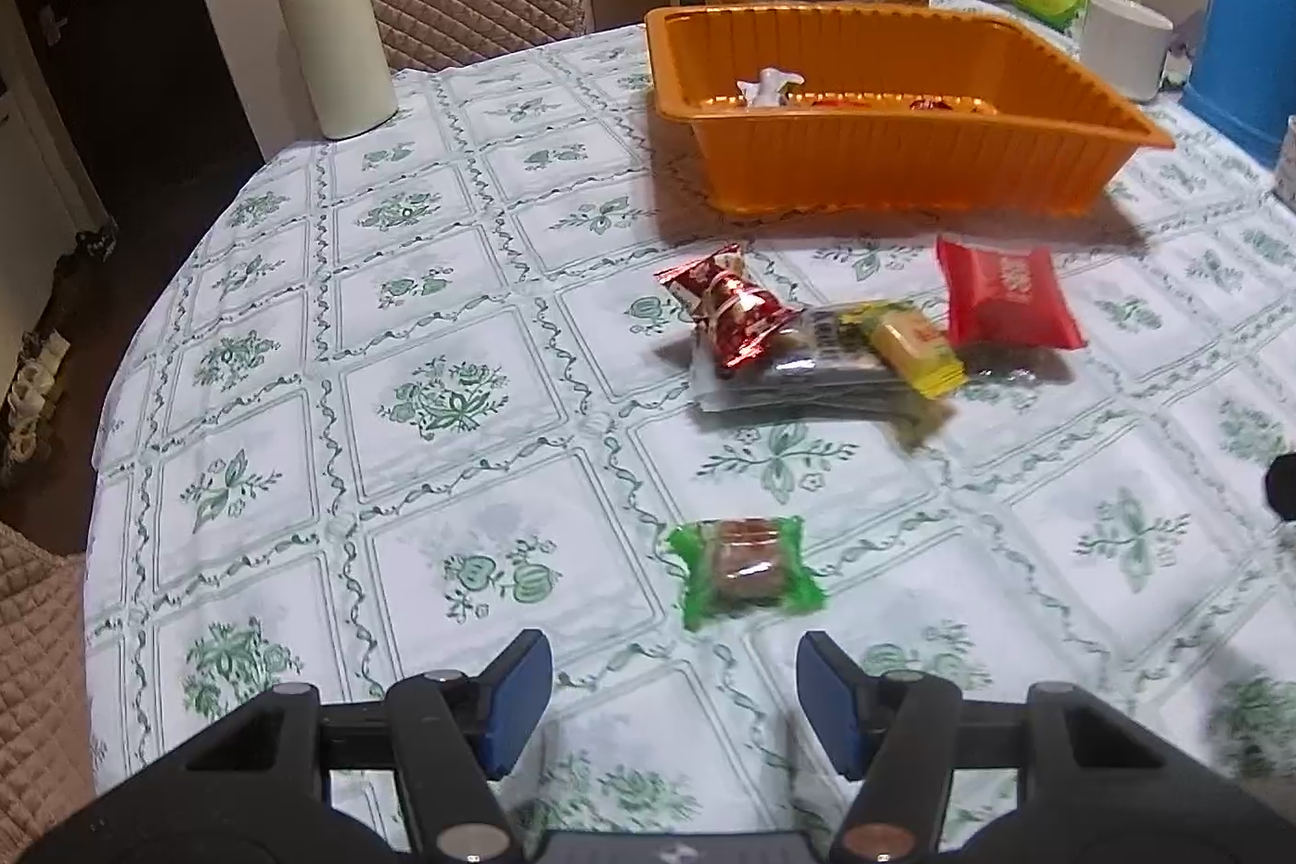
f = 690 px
Question: If they were exactly equal in size, which would fill more of the frame: the red packet at (1005, 294) or the white flask?
Answer: The red packet.

Question: From which side of the photo should a sideways-moving cover start so that the yellow candy at (917, 348) stays visible longer than the white flask, right or left?
Answer: Left.

Question: With y measured upward from the image's bottom edge, is the y of the red foil sweet less than the y of the green-wrapped candy at (746, 569)?
Answer: No.

Question: If you were aiming the camera, would you swing it right or left to put the white flask dead centre?
Answer: Left.

Question: In a camera coordinate system whose z axis points into the scene, would the red packet at (1005, 294) sit at a lower z than the white flask?
Answer: Yes.

Question: If a tool sweeps the red packet at (1005, 294) leftward in the camera image, does the red packet at (1005, 294) get closer to the green-wrapped candy at (746, 569)?
Answer: Yes.

